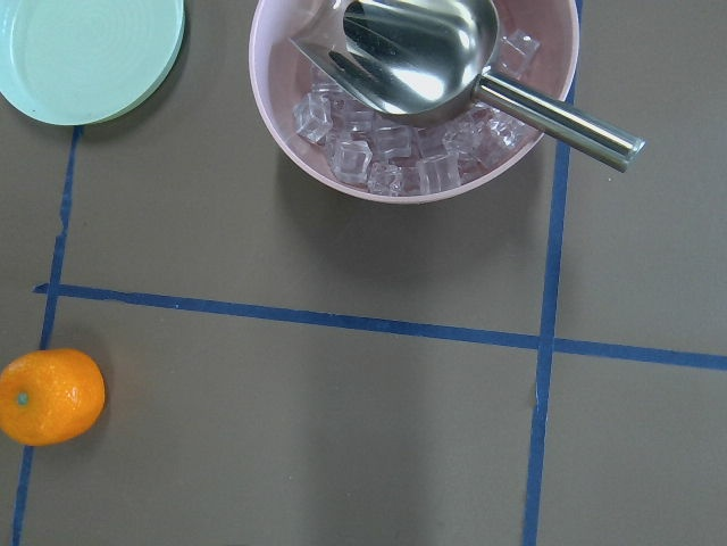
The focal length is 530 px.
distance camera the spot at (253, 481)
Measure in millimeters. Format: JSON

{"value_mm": 406}

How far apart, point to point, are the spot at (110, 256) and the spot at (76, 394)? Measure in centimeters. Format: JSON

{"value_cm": 11.5}

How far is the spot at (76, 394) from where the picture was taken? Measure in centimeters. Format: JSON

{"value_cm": 39.1}

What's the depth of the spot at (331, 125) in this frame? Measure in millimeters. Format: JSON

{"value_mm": 364}

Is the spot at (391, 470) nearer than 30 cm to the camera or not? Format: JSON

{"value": false}

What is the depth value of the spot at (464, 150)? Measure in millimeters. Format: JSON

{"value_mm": 348}

